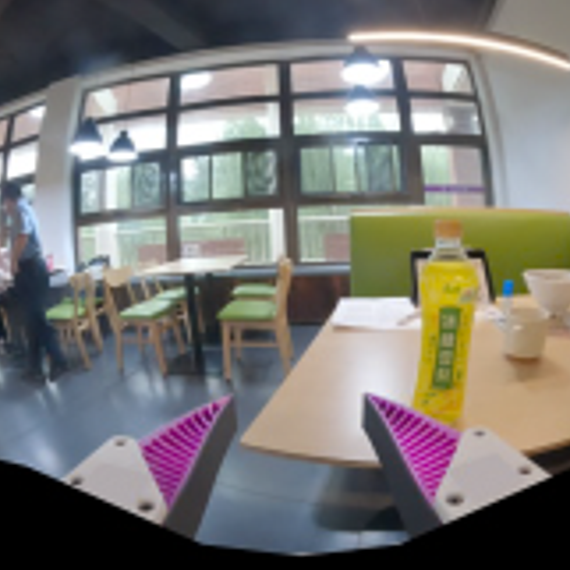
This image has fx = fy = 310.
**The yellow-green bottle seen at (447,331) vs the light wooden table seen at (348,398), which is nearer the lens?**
yellow-green bottle

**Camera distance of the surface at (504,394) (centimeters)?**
30.7

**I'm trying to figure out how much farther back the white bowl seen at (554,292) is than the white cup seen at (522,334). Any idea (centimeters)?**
12.6

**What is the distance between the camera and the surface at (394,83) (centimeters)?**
274.6

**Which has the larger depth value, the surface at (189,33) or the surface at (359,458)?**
surface at (189,33)

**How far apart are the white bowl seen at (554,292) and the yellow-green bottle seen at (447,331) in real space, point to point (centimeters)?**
52.4

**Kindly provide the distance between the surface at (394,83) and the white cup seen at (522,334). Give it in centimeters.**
342.3

